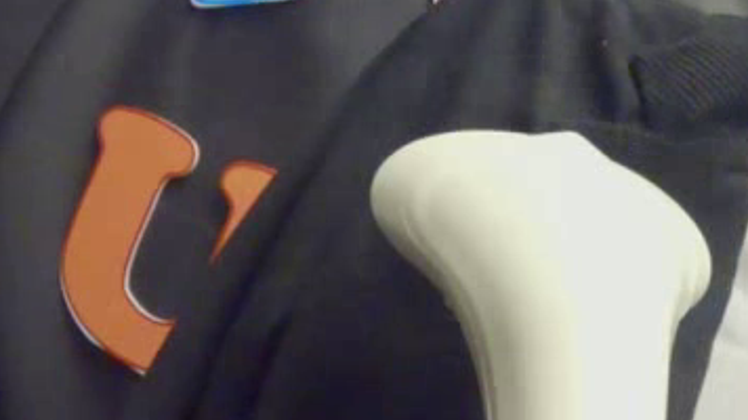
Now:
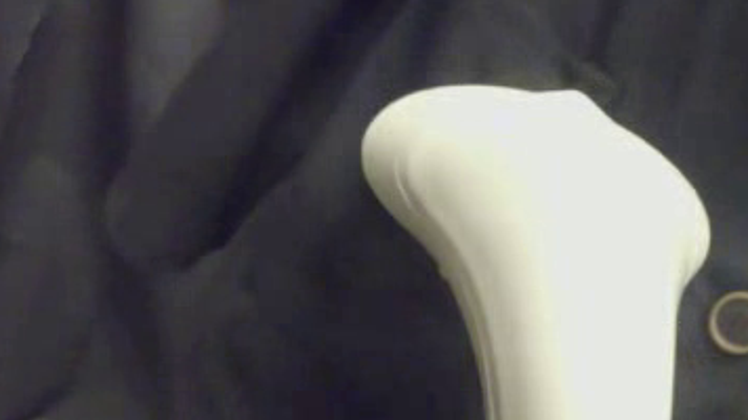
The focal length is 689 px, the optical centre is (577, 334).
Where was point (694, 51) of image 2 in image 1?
out of view
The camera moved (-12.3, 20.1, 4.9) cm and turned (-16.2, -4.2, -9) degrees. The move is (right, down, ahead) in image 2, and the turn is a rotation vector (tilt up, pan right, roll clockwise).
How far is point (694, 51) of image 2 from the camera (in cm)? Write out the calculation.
In image 1: out of view, so can't triangulate
Depth by eye ≈ 21.0 cm
